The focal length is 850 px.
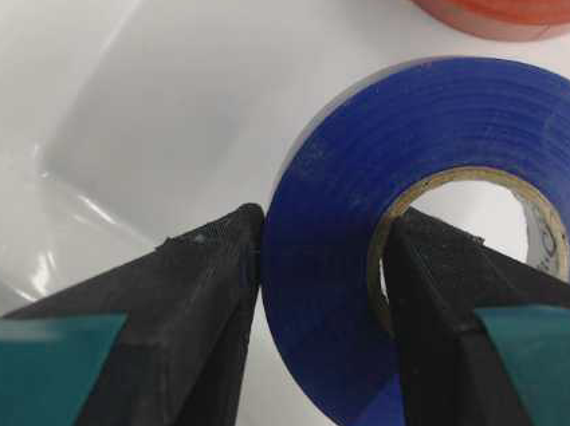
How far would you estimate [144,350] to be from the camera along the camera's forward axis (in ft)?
0.268

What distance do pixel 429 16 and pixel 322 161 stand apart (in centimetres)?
9.5

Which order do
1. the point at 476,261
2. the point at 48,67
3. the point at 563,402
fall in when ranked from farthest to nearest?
the point at 48,67 > the point at 476,261 > the point at 563,402

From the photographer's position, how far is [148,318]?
9.1cm

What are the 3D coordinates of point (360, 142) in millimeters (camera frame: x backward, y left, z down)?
(-134, -12, -11)

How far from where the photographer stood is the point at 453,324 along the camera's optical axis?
89 millimetres

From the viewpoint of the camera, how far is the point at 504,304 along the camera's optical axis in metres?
0.095

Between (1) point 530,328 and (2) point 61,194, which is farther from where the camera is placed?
(2) point 61,194

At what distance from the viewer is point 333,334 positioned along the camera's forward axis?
13.9cm

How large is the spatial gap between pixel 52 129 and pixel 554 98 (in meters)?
0.125

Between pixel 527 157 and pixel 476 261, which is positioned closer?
pixel 476 261

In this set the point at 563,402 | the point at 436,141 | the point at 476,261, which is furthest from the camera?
the point at 436,141

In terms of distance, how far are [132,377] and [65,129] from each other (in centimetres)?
14.2

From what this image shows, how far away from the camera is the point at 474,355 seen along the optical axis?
0.269 ft

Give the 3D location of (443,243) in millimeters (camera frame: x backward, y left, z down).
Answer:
(-122, -23, 4)

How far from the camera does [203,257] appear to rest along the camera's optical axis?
0.121 metres

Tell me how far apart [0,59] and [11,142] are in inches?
0.93

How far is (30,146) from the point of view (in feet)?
0.675

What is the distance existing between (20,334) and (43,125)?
0.131 meters

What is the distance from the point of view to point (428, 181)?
13.5cm

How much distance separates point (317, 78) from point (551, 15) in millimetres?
58

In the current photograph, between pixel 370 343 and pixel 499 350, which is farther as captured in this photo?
pixel 370 343

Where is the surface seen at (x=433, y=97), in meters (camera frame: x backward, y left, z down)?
(-0.132, -0.023, -0.018)
